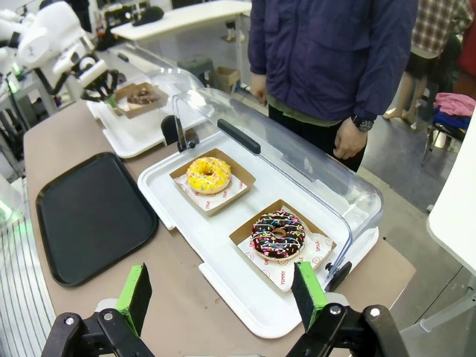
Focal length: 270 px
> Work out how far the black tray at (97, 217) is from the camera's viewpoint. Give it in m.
From the lens, the black tray at (97, 217) is about 0.568 metres away.
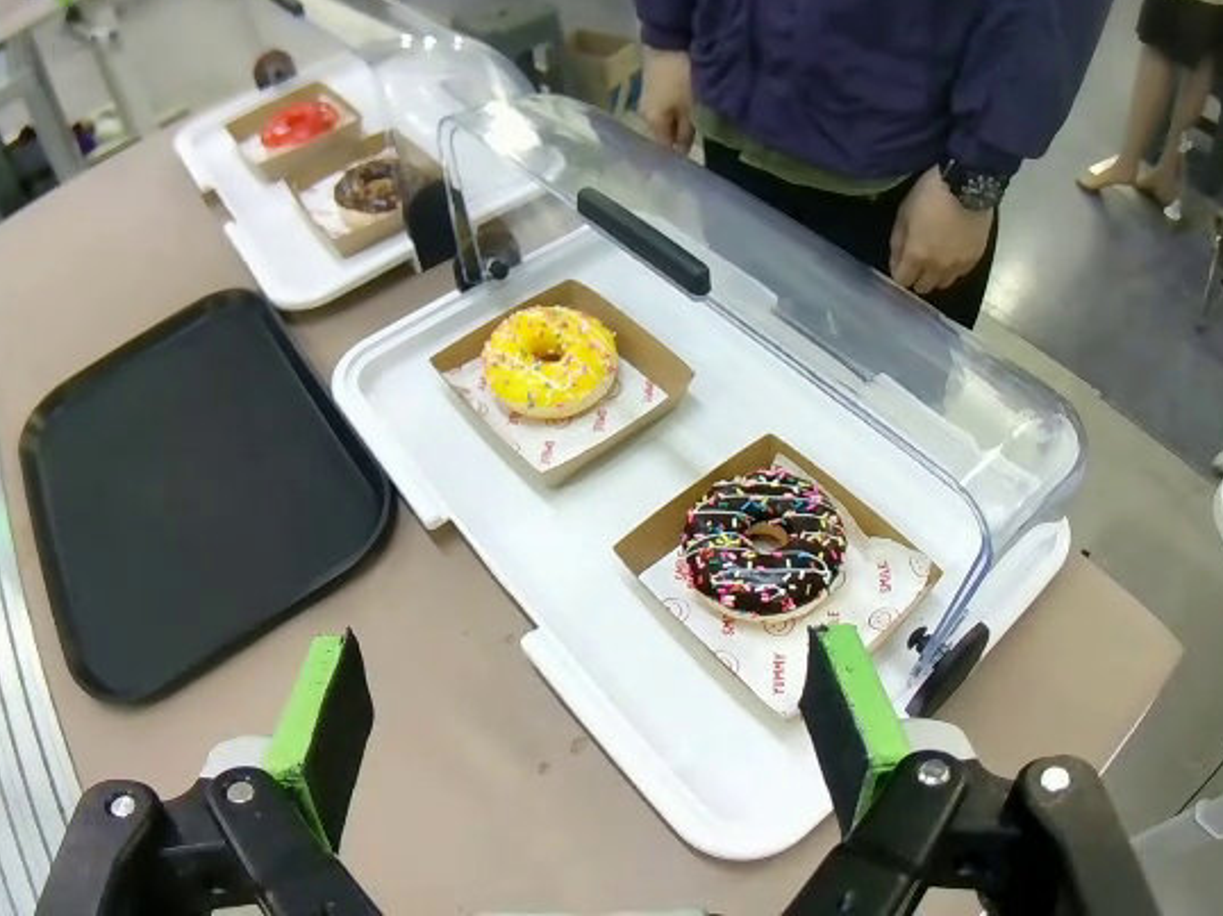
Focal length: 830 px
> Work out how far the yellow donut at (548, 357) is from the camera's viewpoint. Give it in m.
From the lens, the yellow donut at (548, 357) is about 0.589 metres away.
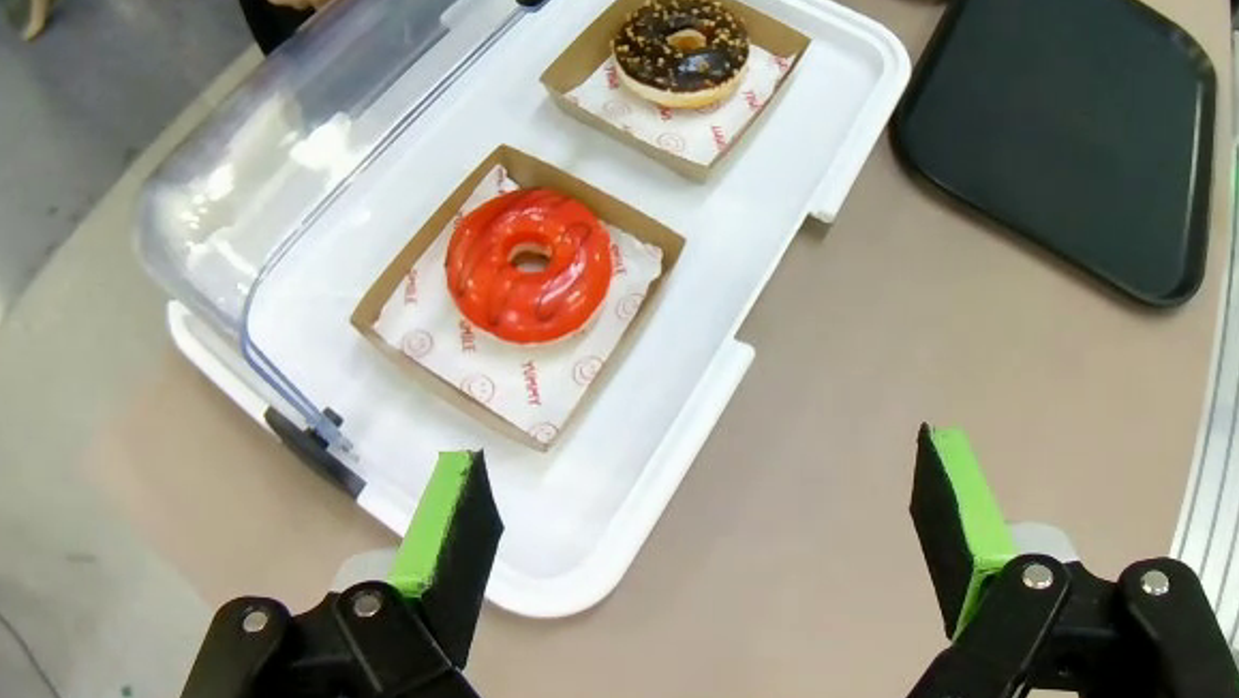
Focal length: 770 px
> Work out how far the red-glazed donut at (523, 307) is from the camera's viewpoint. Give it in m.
From the lens, the red-glazed donut at (523, 307) is about 0.401 metres away.
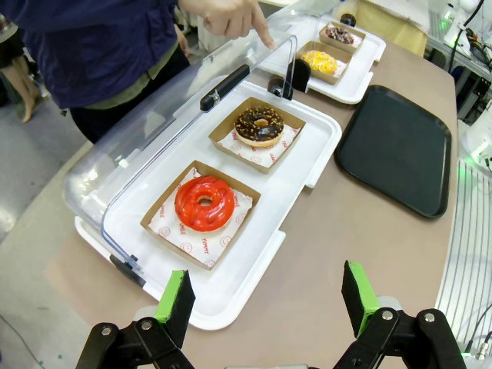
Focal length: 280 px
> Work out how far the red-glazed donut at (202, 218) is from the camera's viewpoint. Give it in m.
From the lens, the red-glazed donut at (202, 218) is about 0.401 metres away.
